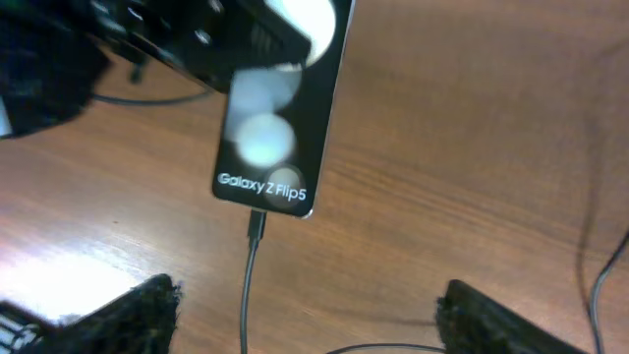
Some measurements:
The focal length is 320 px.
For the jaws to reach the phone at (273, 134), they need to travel 2 centimeters to the left, 1 centimeter up and 12 centimeters forward.
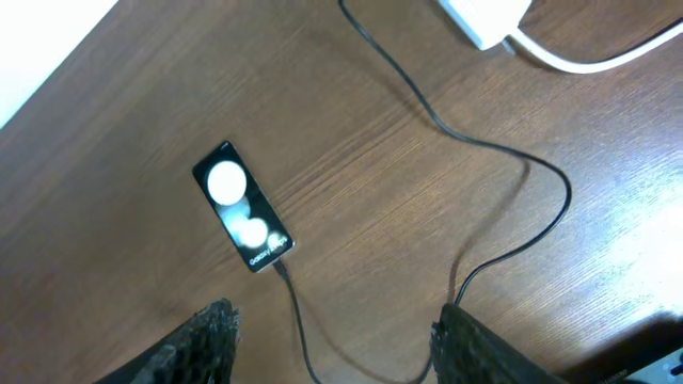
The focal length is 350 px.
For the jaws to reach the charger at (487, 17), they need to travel 15 centimeters to the right, 9 centimeters up and 33 centimeters forward.
